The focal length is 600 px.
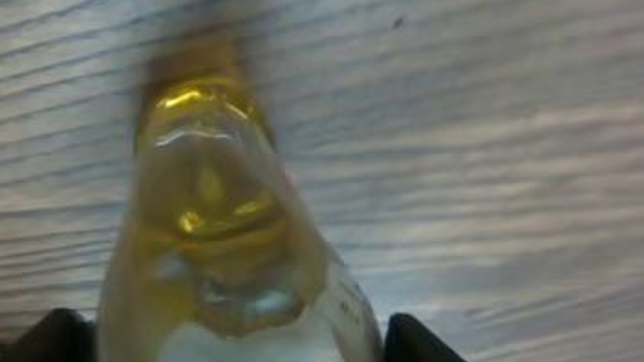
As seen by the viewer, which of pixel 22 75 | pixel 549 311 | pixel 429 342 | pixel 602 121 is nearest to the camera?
pixel 429 342

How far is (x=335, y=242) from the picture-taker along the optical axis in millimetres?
225

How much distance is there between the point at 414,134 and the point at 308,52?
0.157 ft

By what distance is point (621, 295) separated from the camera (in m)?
0.250

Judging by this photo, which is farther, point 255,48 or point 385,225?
point 385,225

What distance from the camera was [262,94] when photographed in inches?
7.99

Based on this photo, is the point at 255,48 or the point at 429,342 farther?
the point at 255,48

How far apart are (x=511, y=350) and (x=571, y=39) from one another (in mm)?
121

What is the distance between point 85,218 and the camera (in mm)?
208

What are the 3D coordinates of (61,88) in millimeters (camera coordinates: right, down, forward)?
(-89, -31, 192)

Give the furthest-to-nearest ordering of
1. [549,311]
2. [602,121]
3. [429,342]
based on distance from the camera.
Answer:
[549,311] > [602,121] > [429,342]

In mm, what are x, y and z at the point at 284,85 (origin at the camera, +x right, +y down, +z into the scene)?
(-13, -33, 203)

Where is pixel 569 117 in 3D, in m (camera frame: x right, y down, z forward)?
(0.086, -0.023, 0.223)

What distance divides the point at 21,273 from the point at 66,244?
2.2 centimetres

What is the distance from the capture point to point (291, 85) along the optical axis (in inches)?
8.03

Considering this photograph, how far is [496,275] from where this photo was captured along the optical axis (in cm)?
23.9

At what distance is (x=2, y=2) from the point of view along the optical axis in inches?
7.07

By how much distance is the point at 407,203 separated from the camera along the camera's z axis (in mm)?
224

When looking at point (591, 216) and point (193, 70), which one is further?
point (591, 216)

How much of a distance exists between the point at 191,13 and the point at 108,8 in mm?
28

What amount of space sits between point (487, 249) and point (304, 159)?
0.078 meters

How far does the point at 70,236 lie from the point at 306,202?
0.286 ft

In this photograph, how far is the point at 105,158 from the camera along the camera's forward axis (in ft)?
0.661
